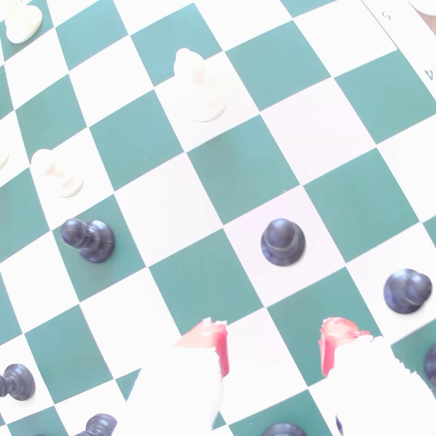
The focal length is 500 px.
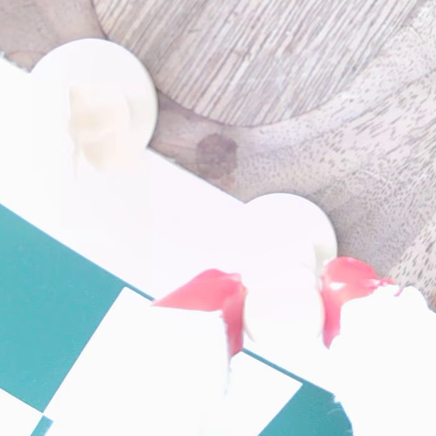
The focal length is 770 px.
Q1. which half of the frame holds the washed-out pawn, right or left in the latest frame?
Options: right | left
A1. left

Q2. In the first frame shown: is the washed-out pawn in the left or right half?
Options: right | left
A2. right

